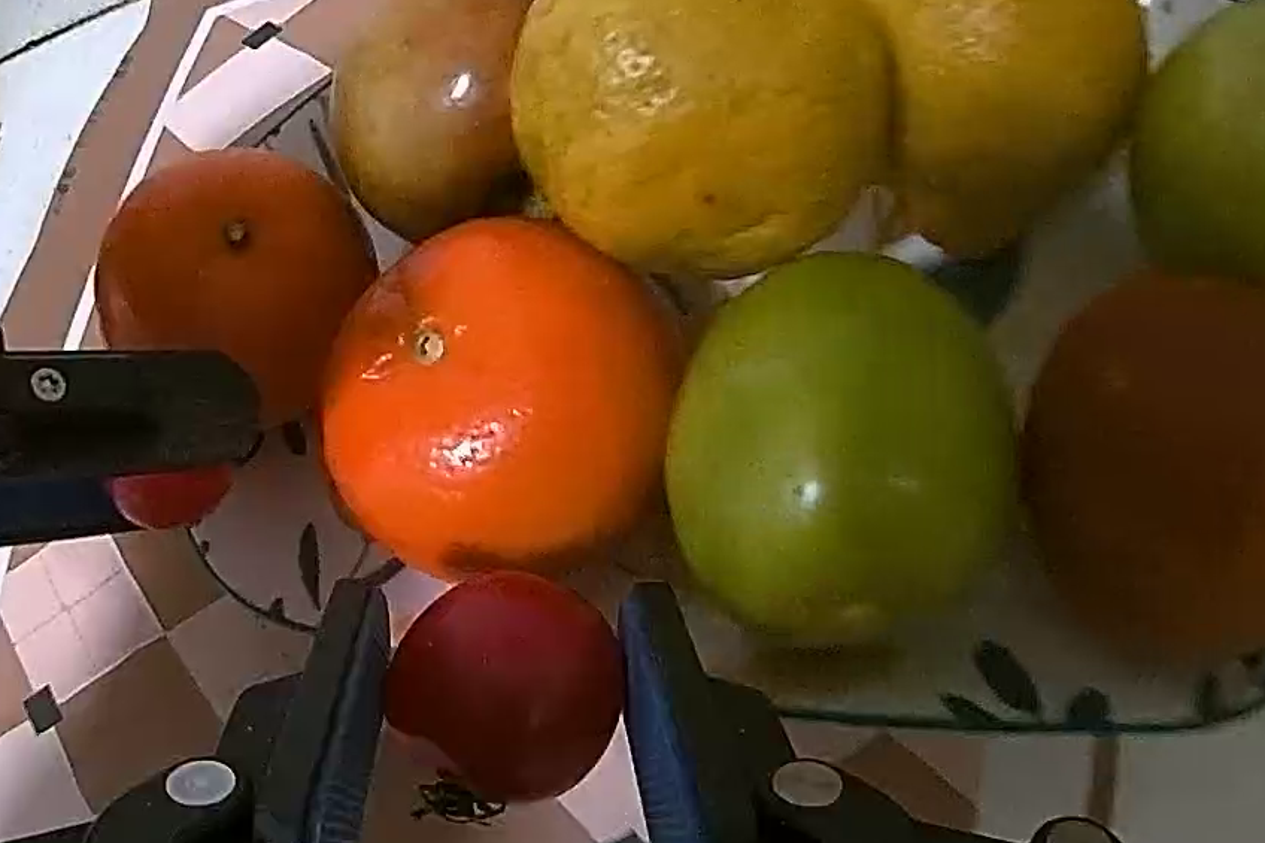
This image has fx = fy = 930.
Operator: narrower than 2cm, the small round red tomato at (509, 675)?
A. Yes
B. No
Robot: B. No
Operator: The small round red tomato at (509, 675) is how far from the camera?
A. 18.0cm
B. 11.0cm
Robot: B. 11.0cm
Operator: The brownish-green fruit at (418, 88) — depth?
A. 16.6cm
B. 34.6cm
Robot: A. 16.6cm
